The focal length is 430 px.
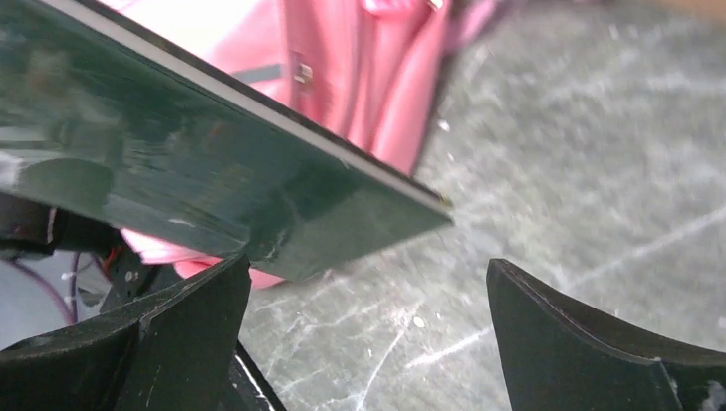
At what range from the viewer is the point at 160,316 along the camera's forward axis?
0.310 ft

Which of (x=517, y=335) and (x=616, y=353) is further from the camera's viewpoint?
(x=517, y=335)

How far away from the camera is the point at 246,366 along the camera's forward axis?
0.381m

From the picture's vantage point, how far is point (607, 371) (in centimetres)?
6.7

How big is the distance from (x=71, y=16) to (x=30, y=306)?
0.647 metres

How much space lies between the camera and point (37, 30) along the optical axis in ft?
0.423

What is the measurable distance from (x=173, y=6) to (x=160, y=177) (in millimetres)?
191

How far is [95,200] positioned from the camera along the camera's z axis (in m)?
0.221

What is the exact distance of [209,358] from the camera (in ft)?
0.387

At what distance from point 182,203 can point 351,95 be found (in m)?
0.137

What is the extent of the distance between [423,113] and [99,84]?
0.215 metres

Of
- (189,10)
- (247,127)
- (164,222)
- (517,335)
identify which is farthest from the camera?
(189,10)

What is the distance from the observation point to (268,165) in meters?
0.184

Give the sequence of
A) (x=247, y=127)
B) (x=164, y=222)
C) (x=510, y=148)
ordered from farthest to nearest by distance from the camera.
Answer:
(x=510, y=148)
(x=164, y=222)
(x=247, y=127)

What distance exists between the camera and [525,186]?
0.910 ft

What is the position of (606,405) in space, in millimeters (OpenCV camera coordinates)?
(40, 33, 67)

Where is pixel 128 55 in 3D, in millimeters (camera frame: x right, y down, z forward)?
(-72, -46, 136)

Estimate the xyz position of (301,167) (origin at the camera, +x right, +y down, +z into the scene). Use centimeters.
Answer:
(-2.6, -1.6, 18.3)

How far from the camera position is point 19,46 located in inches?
5.32

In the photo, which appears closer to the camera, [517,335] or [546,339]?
[546,339]

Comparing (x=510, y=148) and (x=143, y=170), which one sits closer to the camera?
(x=143, y=170)

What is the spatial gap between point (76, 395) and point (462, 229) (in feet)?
0.833

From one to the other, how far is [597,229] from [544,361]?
7.32 inches
